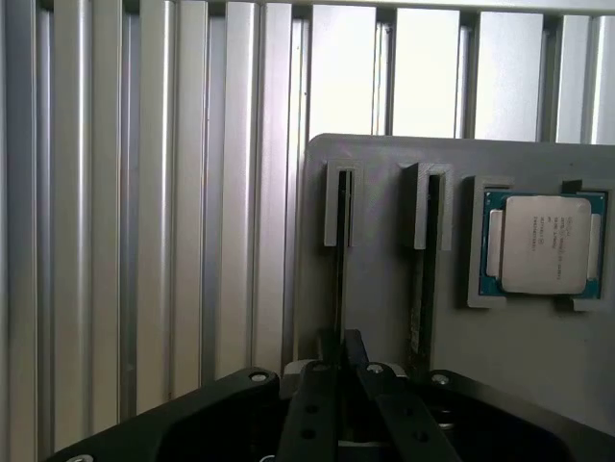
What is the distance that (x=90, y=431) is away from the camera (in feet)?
0.601

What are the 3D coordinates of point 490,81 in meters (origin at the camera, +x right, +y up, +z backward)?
(0.088, 0.073, -0.179)

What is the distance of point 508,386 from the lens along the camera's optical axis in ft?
0.576

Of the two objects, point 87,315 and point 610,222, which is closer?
point 610,222

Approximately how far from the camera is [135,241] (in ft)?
0.601

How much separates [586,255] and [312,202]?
120mm

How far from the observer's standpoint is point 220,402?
92mm

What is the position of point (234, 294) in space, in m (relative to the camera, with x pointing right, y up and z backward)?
(-0.035, -0.028, -0.182)

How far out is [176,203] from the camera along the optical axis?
0.596 ft

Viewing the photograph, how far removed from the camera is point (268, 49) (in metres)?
0.179

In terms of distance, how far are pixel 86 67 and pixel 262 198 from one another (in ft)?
0.344

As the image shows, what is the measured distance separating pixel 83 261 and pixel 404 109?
17.1cm

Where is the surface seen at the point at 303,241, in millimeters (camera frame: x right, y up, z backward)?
(-2, -3, -177)

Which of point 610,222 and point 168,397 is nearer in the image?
point 610,222

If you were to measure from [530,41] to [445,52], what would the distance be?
4.1 cm

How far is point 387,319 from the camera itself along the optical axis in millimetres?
174

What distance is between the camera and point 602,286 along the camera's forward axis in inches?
6.45

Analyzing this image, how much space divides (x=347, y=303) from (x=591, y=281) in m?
0.106

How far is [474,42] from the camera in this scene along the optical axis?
180 mm

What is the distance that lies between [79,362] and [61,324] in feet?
0.066
